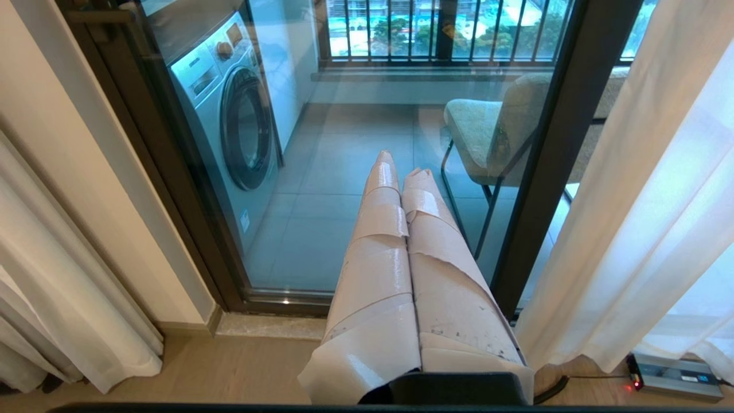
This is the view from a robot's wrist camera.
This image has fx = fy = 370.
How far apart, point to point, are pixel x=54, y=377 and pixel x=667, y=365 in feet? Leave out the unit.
6.9

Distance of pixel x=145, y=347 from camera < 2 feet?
No

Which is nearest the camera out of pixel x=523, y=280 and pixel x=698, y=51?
pixel x=698, y=51

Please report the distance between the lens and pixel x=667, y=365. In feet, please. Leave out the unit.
4.0

